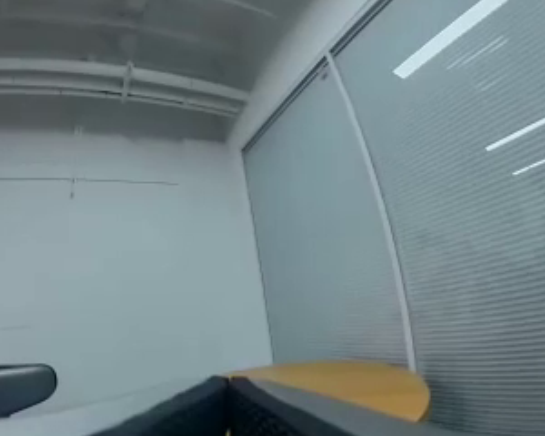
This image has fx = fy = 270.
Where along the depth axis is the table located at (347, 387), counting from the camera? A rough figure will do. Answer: approximately 3ft
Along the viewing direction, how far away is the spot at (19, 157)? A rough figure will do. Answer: approximately 5ft
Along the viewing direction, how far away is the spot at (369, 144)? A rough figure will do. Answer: approximately 4ft
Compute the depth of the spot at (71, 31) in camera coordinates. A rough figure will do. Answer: approximately 6ft
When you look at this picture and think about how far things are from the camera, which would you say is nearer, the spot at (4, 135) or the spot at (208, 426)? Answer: the spot at (208, 426)
